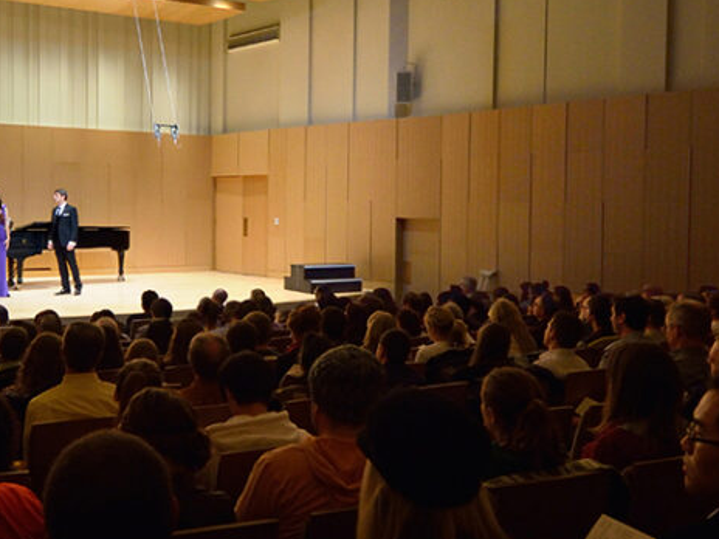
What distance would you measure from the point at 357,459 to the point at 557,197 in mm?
9554

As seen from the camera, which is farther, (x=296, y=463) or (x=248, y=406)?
(x=248, y=406)

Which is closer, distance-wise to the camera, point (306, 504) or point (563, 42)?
point (306, 504)

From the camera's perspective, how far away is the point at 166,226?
16602 mm

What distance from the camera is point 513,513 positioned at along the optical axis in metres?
2.20

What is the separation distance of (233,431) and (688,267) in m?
8.45

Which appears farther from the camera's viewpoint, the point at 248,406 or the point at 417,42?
the point at 417,42

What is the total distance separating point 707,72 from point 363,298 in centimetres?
599

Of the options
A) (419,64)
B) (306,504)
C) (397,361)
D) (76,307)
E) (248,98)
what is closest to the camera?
(306,504)

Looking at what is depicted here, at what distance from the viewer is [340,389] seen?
2333 millimetres

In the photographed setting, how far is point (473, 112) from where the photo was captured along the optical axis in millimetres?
12542

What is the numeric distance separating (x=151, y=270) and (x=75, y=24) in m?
4.91

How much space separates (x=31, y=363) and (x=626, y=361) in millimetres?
2505

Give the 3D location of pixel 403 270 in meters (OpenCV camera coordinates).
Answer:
(0.67, 0.00, 13.62)

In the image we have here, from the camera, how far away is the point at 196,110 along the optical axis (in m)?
17.3

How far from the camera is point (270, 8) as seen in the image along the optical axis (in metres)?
16.1

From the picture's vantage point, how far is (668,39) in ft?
34.2

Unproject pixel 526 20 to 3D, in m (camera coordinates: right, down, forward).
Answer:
(2.30, -3.47, 12.00)

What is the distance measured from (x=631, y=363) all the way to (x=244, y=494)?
48.6 inches

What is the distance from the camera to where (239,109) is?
16870 millimetres

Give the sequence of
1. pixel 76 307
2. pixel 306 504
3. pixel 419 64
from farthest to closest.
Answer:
pixel 419 64 → pixel 76 307 → pixel 306 504

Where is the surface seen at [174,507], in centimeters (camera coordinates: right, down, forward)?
(-26, 34, 122)

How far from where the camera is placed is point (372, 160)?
13932 millimetres
